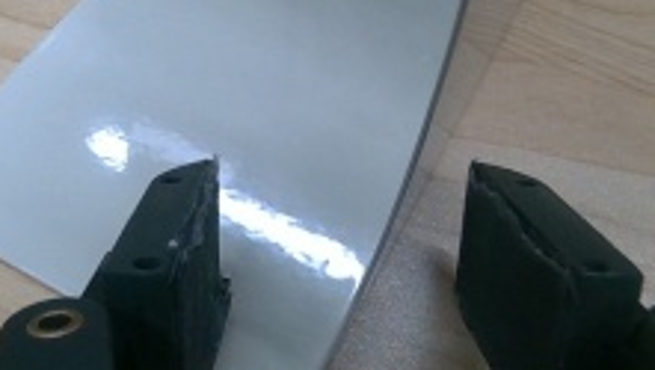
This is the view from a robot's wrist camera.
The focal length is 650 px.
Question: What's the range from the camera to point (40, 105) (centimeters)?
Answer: 12.9 cm.

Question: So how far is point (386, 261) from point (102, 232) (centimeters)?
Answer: They're about 5.2 cm apart.

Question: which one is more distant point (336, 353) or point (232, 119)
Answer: Point (232, 119) is the more distant one.

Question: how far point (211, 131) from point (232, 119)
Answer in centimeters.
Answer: 0.5 cm or so.

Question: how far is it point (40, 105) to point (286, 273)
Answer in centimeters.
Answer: Somewhere around 6.3 cm.

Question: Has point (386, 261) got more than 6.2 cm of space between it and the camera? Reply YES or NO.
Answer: YES

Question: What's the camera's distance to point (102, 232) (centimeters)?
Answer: The depth is 11.4 cm.

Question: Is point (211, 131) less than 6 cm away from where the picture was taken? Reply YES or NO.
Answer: NO

